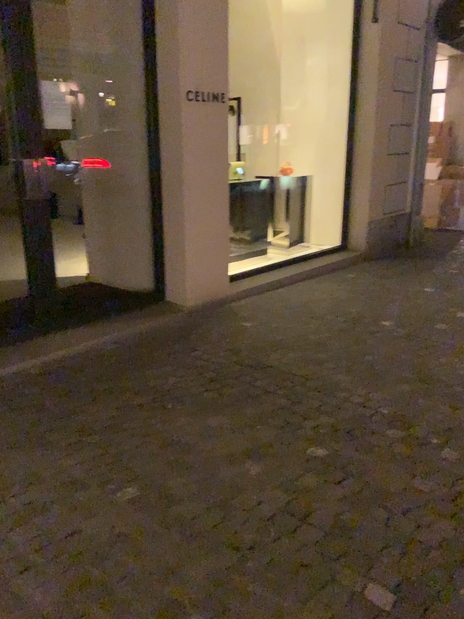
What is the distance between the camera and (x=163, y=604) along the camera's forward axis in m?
1.85

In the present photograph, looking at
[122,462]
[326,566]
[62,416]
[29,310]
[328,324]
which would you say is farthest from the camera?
[328,324]

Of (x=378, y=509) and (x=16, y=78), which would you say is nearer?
(x=378, y=509)

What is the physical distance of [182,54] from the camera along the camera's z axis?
13.9 ft

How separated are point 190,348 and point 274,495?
5.67 ft

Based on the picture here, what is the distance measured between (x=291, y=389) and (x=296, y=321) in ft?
4.01

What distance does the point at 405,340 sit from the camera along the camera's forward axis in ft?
14.0

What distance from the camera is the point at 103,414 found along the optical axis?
3.09 metres

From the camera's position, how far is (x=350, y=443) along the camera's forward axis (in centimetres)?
284

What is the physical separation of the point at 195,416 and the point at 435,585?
148 cm

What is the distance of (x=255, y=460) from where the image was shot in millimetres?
2689

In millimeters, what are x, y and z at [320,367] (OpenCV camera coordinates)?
(577, 377, 3750)

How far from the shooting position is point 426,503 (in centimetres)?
239

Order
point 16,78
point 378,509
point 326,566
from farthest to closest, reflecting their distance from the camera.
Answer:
1. point 16,78
2. point 378,509
3. point 326,566

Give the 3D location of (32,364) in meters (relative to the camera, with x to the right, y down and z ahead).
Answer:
(-1.27, 0.35, 3.66)

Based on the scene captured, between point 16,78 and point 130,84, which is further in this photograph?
point 130,84

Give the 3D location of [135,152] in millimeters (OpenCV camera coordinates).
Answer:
(-759, -1239, 4547)

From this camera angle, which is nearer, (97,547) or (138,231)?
(97,547)

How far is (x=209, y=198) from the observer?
4.70 metres

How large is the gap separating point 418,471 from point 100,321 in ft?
8.27

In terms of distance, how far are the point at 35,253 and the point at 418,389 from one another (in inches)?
103

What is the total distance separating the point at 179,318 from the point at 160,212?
88 centimetres

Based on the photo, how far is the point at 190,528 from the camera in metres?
2.21
